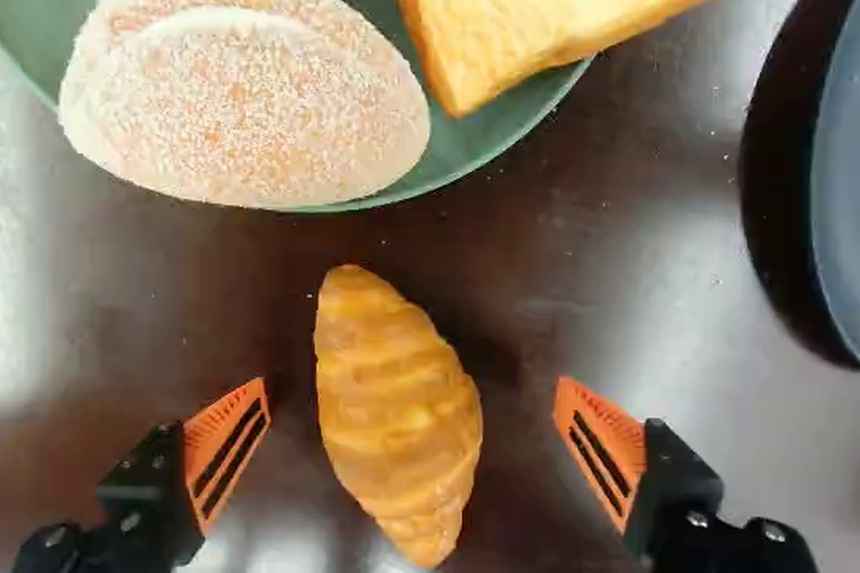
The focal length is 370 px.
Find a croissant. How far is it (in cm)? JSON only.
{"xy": [397, 415], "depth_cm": 14.1}
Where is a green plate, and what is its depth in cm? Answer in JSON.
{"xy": [10, 19], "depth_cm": 12.4}
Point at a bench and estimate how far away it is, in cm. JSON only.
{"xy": [101, 299], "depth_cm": 16.3}
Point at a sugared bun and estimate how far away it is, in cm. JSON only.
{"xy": [248, 86], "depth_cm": 9.3}
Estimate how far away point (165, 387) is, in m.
0.17
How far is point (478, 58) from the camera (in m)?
0.12
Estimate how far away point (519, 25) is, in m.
0.12
